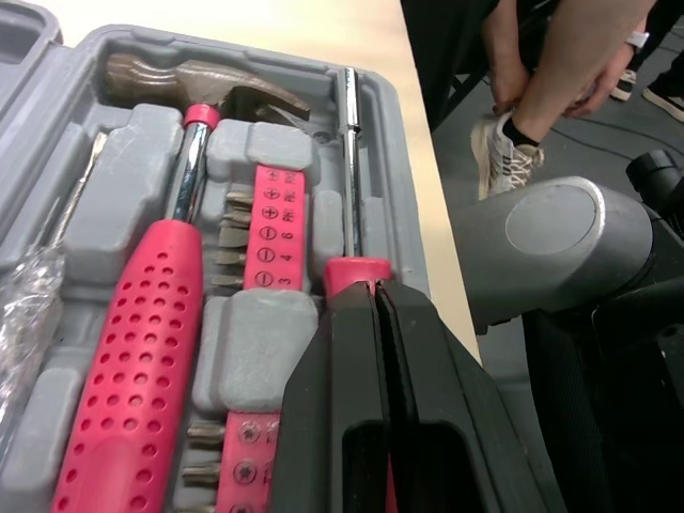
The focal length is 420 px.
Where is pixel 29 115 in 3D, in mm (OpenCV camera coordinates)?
(-96, -44, 128)

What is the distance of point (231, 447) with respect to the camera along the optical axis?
9.0cm

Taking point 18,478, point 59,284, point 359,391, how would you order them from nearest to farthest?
1. point 359,391
2. point 18,478
3. point 59,284

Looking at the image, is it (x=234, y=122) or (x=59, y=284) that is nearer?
(x=59, y=284)

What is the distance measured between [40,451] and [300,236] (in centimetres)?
7.9

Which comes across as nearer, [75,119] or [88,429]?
[88,429]

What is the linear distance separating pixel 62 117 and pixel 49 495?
10.8 cm

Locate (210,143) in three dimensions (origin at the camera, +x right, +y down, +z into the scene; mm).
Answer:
(-43, -38, 139)

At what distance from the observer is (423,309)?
0.249ft

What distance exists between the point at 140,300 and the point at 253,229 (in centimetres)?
3.6

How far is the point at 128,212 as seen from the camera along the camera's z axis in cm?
11.8

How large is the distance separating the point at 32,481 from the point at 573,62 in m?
0.998

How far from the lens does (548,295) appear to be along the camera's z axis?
265 millimetres

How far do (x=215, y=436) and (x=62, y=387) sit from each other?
3.7 cm

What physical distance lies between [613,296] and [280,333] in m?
0.240

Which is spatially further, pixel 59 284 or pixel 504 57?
pixel 504 57

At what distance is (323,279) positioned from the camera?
118 millimetres

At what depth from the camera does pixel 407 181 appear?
146 mm

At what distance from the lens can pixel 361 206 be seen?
0.461ft

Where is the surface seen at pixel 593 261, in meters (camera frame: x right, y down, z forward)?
(0.152, 0.002, 0.248)

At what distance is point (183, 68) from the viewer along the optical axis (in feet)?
0.511

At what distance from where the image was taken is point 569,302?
0.265 metres

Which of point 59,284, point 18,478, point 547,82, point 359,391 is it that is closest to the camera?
point 359,391
